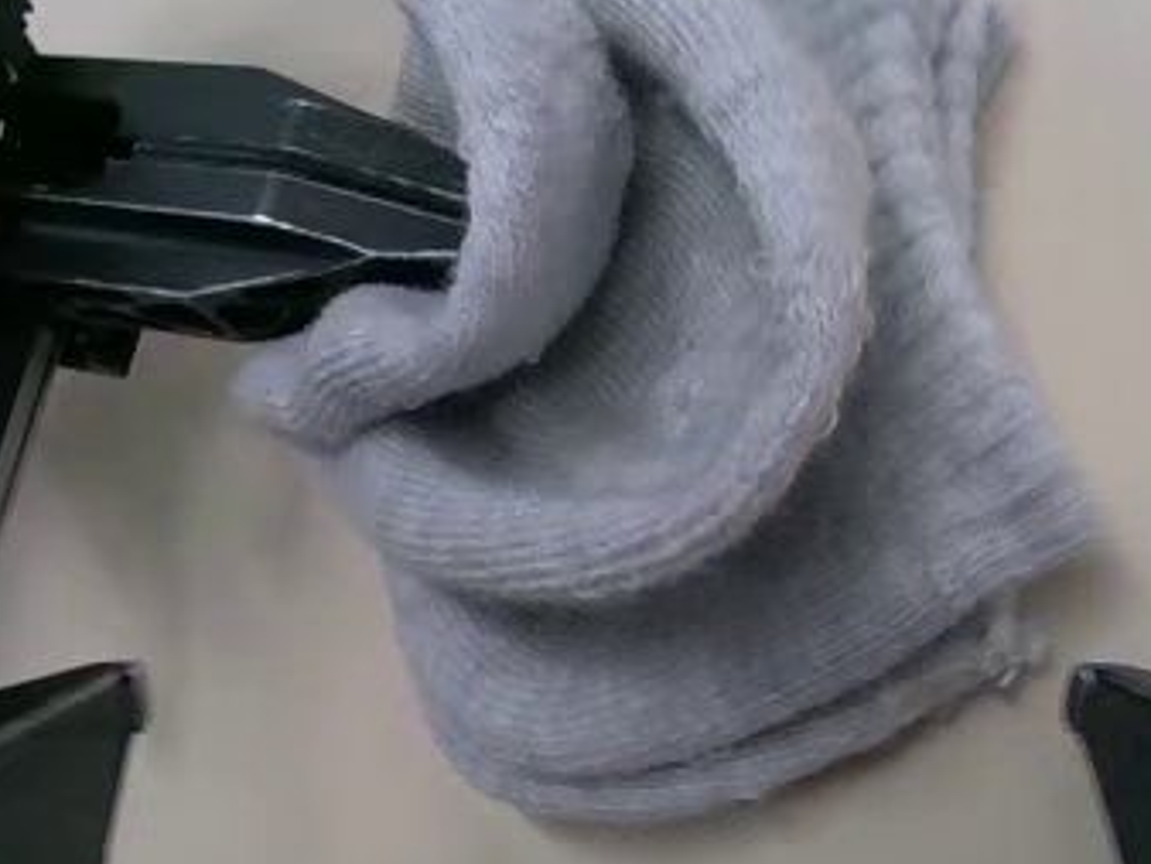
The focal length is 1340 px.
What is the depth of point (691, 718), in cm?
13.1
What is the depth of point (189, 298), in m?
0.159
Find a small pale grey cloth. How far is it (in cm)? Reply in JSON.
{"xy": [712, 486], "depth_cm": 11.4}
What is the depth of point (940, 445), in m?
0.117
